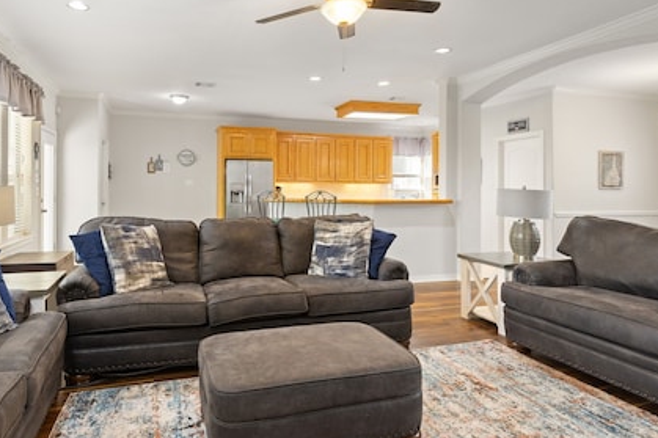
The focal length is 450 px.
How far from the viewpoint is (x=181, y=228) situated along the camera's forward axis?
130 inches

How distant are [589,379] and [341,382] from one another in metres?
1.86

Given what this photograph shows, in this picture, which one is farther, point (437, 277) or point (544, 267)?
point (437, 277)

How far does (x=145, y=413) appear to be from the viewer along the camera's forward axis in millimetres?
2286

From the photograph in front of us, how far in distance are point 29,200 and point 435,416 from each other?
15.3 feet

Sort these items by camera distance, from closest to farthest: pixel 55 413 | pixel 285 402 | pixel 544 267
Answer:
pixel 285 402
pixel 55 413
pixel 544 267

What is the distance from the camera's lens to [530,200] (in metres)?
3.68

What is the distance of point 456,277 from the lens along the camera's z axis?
18.8ft

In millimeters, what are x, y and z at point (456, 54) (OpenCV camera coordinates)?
(1257, -1662, 4542)

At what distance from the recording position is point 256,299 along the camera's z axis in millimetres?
2878

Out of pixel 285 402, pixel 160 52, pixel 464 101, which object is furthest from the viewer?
pixel 464 101

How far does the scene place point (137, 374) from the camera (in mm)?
2780

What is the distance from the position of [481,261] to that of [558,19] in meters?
2.01

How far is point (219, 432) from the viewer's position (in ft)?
5.71

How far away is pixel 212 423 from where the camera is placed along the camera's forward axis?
5.78ft

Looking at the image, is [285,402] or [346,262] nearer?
[285,402]

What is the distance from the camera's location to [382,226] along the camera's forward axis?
5.38 m

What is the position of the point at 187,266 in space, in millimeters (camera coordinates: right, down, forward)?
(-1035, 335, 3248)

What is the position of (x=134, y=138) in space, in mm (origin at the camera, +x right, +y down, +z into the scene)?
(-3378, -1393, 7490)

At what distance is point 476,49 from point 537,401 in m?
3.18

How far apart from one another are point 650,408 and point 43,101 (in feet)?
19.4

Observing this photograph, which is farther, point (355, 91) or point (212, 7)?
point (355, 91)

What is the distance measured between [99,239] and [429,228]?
149 inches
